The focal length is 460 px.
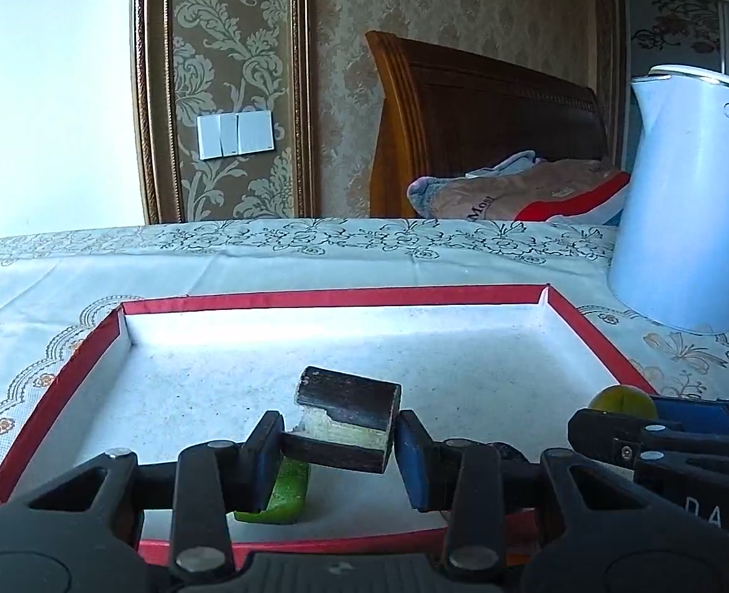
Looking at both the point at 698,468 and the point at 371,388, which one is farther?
the point at 371,388

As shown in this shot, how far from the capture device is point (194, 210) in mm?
892

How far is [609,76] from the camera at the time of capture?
2.446 m

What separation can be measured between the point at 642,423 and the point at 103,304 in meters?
0.410

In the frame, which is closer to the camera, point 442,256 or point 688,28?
point 442,256

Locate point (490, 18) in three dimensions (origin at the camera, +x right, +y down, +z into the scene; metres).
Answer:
(0.484, -1.045, 1.486)

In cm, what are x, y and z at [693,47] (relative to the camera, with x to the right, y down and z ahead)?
(240.2, -180.3, 237.1)

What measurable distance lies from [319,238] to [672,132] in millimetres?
394

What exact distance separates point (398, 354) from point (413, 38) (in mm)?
1250

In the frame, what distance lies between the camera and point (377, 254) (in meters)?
0.492

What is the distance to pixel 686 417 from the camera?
15.1 cm

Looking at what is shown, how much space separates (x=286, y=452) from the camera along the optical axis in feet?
0.448

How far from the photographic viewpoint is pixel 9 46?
0.567 m

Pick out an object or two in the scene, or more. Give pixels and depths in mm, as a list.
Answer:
- red tray (332, 297): 319 mm
- wooden headboard (487, 120): 1422 mm

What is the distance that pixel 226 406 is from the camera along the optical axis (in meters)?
0.255

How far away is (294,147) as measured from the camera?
3.340 ft

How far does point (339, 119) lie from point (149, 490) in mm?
1171

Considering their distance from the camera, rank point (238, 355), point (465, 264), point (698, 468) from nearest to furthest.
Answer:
point (698, 468), point (238, 355), point (465, 264)
